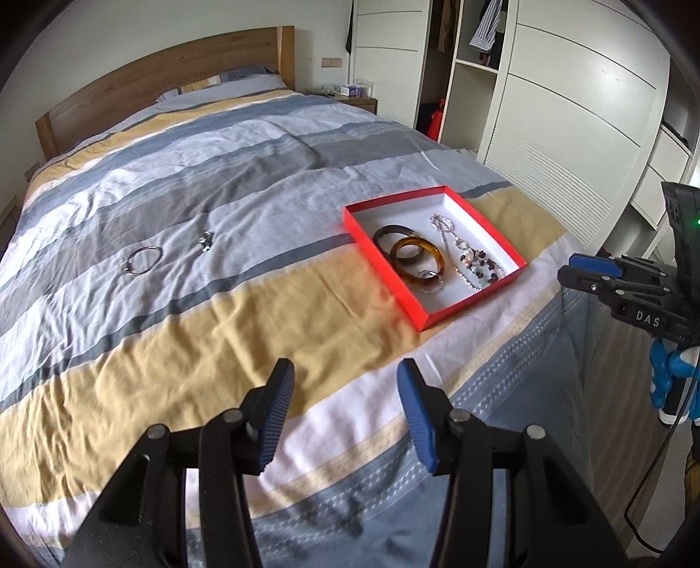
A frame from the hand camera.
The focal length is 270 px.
Prompt: Which has the larger depth value, the spot at (179,127) or the spot at (360,251)?
Response: spot at (179,127)

Prompt: distance the spot at (404,316) and the spot at (448,240)
I need it in inches. Just the number.
Response: 6.7

Prompt: what depth is the spot at (375,474) at
I need it in inches. Just the number.
Response: 7.9

Prompt: Work out how far the spot at (524,281) is from the spot at (179,127). I need it in inches. Just the number.
Response: 52.1

Prompt: nearer the camera? the spot at (524,281) or the spot at (448,240)
Response: spot at (524,281)

Prompt: Now determine: the spot at (404,316) or the spot at (468,91), which is farther from the camera?
Response: spot at (468,91)

Prompt: How far do you reckon the spot at (375,474) is from the spot at (468,91)? I need it in inches. Just the number.
Response: 71.8

